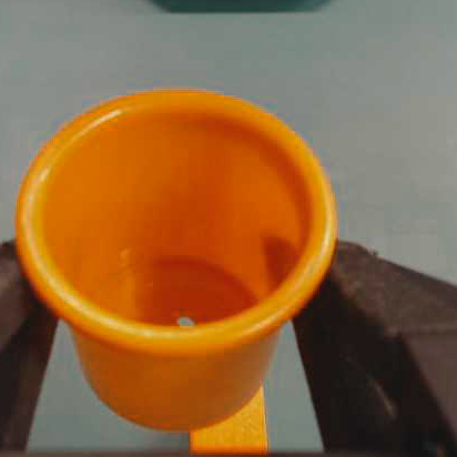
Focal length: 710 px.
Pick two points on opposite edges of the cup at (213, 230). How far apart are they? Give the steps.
Actual size ≈ 5.3 cm
Edge pixels: (62, 319), (321, 168)
Size in pixels = √((321 - 62)² + (319 - 168)²) = 300 px
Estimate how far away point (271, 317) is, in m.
0.110
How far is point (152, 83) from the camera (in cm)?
33.7
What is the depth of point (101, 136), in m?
0.138
